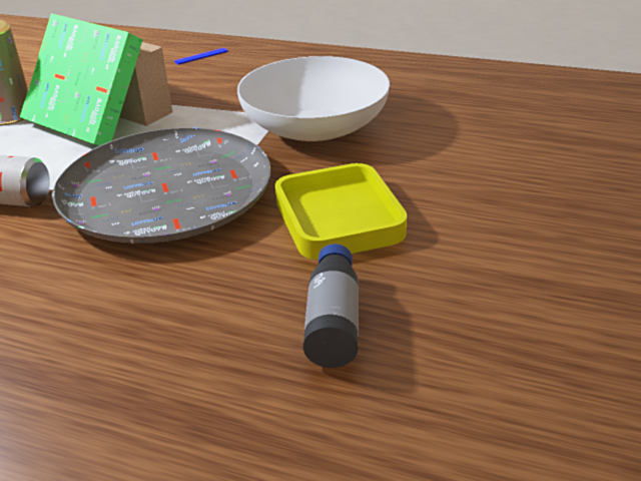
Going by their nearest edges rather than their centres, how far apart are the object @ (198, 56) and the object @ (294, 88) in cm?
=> 22
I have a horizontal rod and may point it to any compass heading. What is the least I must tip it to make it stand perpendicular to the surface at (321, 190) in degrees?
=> 89
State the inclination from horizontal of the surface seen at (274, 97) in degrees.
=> 39
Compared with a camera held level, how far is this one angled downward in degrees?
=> 35
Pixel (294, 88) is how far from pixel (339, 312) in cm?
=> 48
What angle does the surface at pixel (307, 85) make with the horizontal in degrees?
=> 43
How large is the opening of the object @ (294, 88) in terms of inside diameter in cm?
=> 18
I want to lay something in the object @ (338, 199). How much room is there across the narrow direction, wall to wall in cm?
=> 10
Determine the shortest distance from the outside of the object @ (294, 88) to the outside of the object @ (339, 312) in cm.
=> 21
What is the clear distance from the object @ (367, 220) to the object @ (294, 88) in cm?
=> 6
